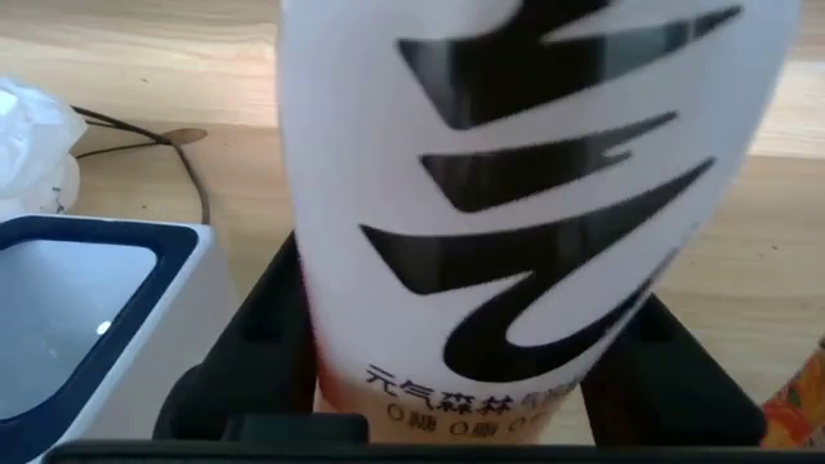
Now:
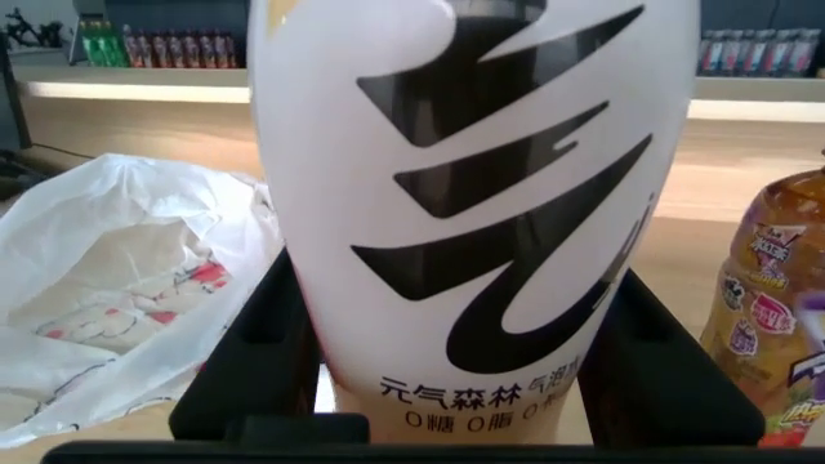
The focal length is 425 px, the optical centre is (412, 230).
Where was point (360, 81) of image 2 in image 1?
moved
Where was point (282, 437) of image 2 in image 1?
on the gripper
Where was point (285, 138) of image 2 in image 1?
moved
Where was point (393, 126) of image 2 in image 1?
moved
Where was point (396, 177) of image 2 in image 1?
moved
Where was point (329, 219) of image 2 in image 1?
moved
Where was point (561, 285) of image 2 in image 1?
moved
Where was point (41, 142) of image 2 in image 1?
out of view
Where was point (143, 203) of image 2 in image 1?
out of view
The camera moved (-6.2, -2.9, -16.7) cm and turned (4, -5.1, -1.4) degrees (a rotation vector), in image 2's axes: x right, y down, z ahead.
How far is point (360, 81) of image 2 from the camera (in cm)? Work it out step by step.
Match in image 1: it moved, so can't triangulate
Depth by eye ≈ 5.1 cm
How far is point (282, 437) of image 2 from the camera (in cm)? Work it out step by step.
Match in image 1: it moves with the camera, so can't triangulate
Depth by eye ≈ 6.0 cm
